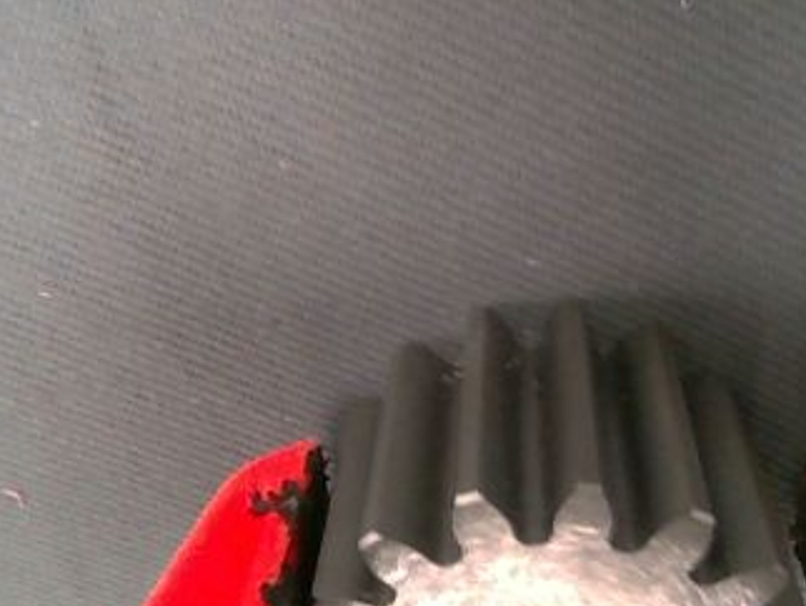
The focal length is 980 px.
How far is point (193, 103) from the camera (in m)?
0.083
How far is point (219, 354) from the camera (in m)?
0.097
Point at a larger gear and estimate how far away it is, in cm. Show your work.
Position in the image: (554, 567)
Opposite edges: (323, 550), (790, 575)
Size in pixels = √((790 - 323)² + (575 - 550)²) = 468 px
Real size ≈ 3.6 cm
Depth = focal length × real size / size in pixels = 980 × 3.6 / 468 = 7.5 cm
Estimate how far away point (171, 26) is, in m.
0.080
